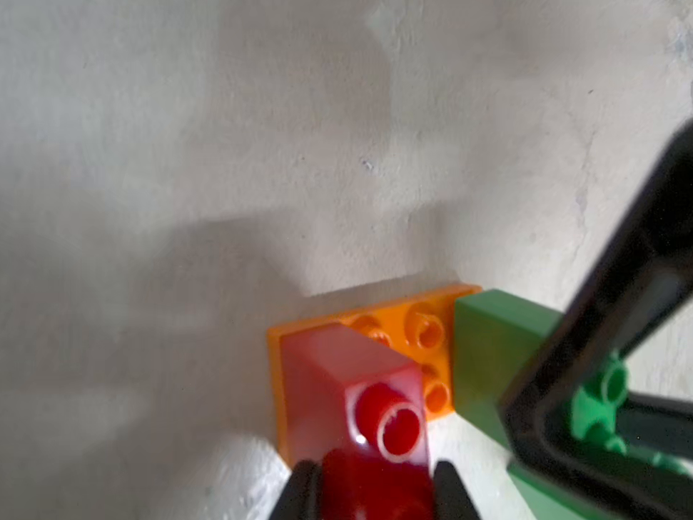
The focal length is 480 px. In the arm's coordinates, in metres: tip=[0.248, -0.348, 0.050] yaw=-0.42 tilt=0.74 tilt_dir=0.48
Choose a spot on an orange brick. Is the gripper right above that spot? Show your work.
Orange brick: pixel (422, 323)
Spot straight below the gripper: (379, 487)
Error right in the picture ≈ 0.024 m
Error up in the picture ≈ 0.026 m
Picture right, in the arm's axes = (cos(yaw), sin(yaw)) = (cos(-0.42), sin(-0.42)) = (0.913, -0.408)
Picture up, in the arm's axes = (-sin(yaw), cos(yaw)) = (0.408, 0.913)
Move = error right × picture right + error up × picture up = 0.024 × (0.913, -0.408) + 0.026 × (0.408, 0.913) = (0.033, 0.014) m
New position = tip + move = (0.248, -0.348) + (0.033, 0.014) = (0.281, -0.334) m
Distance to move = √(0.033² + 0.014²) = 0.036 m
Lined up (within 0.02 m)? 0.036 ≥ 0.02, so no
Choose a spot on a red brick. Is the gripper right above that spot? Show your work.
Red brick: pixel (354, 393)
Spot straight below the gripper: (379, 487)
Error right in the picture ≈ -0.011 m
Error up in the picture ≈ 0.020 m
Picture right, in the arm's axes = (cos(yaw), sin(yaw)) = (cos(-0.42), sin(-0.42)) = (0.913, -0.408)
Picture up, in the arm's axes = (-sin(yaw), cos(yaw)) = (0.408, 0.913)
Move = error right × picture right + error up × picture up = -0.011 × (0.913, -0.408) + 0.020 × (0.408, 0.913) = (-0.002, 0.023) m
New position = tip + move = (0.248, -0.348) + (-0.002, 0.023) = (0.246, -0.325) m
Distance to move = √((-0.002)² + 0.023²) = 0.023 m
Lined up (within 0.02 m)? 0.023 ≥ 0.02, so no
